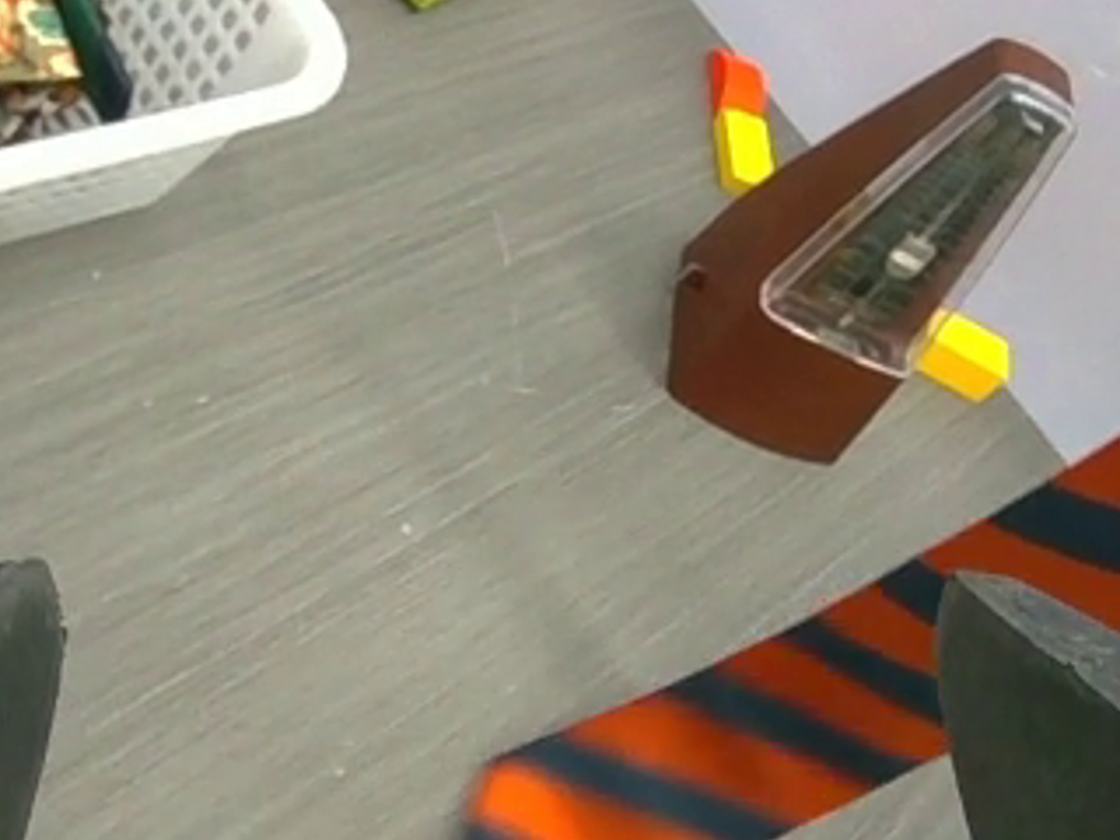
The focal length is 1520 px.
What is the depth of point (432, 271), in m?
0.662
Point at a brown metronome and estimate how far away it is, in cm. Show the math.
Position in the image: (841, 250)
Endpoints: (719, 425), (976, 50)
Size in the image = sqrt((976 - 719)^2 + (425 - 50)^2) = 455 px
Actual size: about 19.7 cm
Distance from the camera = focal length * actual size / size in the image = 1520 * 19.7 / 455 = 65.8 cm
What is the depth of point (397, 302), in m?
0.643
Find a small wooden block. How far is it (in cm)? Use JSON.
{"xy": [967, 362], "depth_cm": 77.9}
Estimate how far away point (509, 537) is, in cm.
60.7
